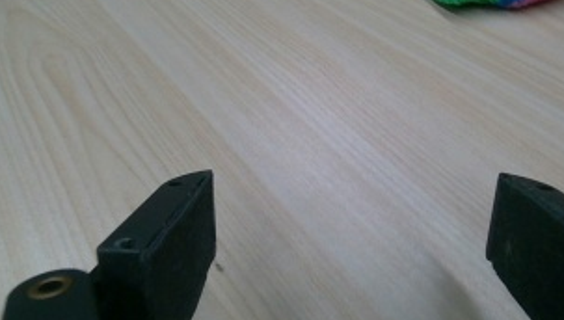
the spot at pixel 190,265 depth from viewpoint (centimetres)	8.0
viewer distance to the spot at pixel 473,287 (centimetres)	11.1
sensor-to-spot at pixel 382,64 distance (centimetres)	16.8
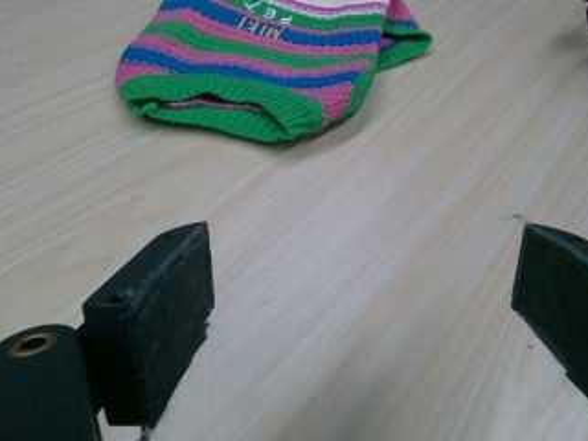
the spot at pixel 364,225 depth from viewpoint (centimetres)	19.0
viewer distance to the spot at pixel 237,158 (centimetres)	22.3
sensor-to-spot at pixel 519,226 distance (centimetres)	18.5
